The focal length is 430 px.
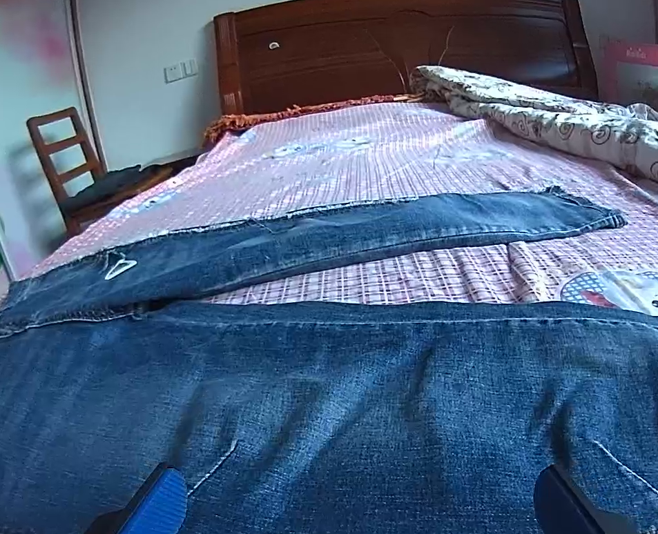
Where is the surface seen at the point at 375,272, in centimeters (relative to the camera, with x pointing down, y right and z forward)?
(0.5, 3.9, 35.6)

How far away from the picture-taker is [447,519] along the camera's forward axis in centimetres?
14.0

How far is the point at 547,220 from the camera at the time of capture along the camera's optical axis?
0.415 m

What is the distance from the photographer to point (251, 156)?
3.650 ft

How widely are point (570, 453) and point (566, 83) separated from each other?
2159mm

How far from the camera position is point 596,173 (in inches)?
24.18

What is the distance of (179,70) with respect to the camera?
6.234 ft

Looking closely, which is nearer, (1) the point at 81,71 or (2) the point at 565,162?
(2) the point at 565,162

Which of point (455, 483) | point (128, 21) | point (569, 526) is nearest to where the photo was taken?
point (569, 526)

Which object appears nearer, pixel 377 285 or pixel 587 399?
pixel 587 399

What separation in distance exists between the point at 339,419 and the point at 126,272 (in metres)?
0.312

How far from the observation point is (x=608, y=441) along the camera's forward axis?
15.2 centimetres

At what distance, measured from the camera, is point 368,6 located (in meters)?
1.720

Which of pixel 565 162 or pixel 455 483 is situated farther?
pixel 565 162

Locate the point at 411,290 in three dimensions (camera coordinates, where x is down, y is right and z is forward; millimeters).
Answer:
(17, 62, 319)

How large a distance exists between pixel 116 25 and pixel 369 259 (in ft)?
7.360

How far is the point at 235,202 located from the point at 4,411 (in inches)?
19.58

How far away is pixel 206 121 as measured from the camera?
200.0 cm

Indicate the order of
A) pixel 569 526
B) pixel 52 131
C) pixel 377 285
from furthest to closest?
1. pixel 52 131
2. pixel 377 285
3. pixel 569 526

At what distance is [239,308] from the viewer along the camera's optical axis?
308mm

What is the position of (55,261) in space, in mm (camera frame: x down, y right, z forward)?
(-31, -449, 605)

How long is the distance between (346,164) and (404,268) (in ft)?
1.648

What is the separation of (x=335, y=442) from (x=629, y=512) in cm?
13.6
